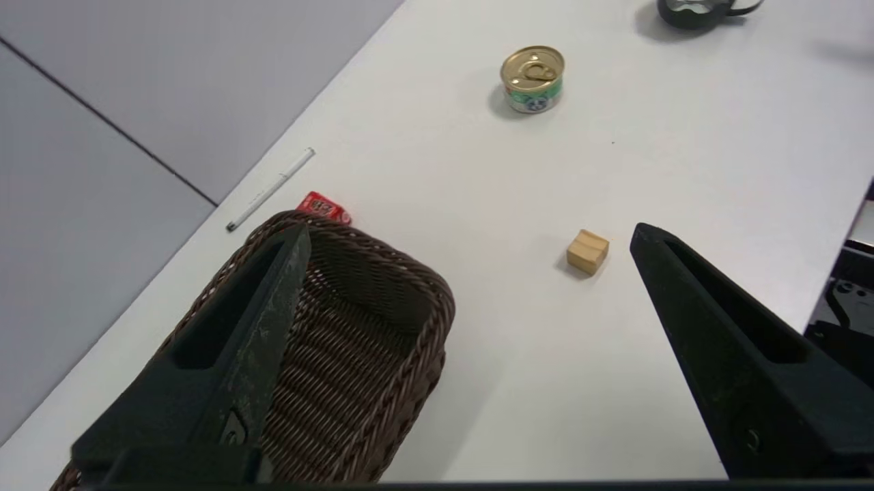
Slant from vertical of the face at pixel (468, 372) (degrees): 90
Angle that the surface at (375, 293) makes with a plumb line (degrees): 17
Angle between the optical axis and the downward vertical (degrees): 31
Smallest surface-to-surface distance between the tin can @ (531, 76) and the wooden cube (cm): 15.6
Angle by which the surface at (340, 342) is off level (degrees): 1
